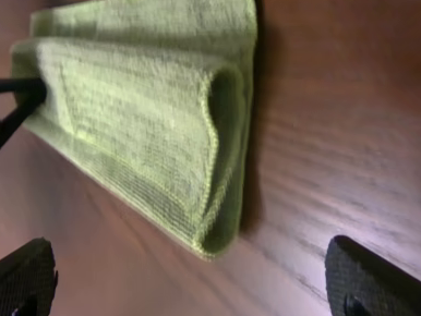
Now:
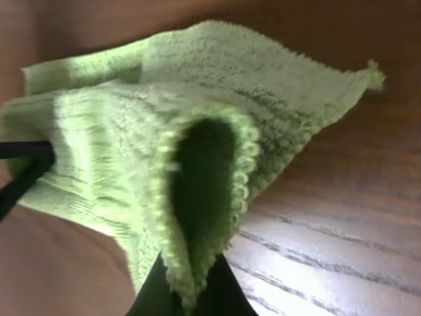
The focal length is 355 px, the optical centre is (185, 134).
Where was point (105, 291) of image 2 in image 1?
[82, 217]
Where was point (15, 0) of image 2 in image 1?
out of view
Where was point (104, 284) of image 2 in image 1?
[82, 212]
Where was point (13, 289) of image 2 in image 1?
[38, 209]
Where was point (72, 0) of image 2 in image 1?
out of view
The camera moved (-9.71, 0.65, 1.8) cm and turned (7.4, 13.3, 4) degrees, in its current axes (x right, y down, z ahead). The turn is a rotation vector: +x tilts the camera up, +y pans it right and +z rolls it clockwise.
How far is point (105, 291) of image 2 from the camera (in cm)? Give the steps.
Same point in image 1: (82, 217)
Lens distortion: small
Without the rotation = (82, 217) rotated by (-7.4, -13.3, -4) degrees = (-14, 290)
Shift in x = -14 - 105 = -119 px
Pixels from centre = -14 - 185 = -199 px
Depth = (focal length × move right - pixels from centre × move ahead) / shift = (355 × (-9.71) - (-199) × 1.8) / (-119) = (-3447.05 - (-358.2)) / (-119) = -3088.85 / (-119) = 26.0 cm
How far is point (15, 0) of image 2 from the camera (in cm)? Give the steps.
Same point in image 1: out of view, so can't triangulate
Estimated depth ≈ 31.8 cm
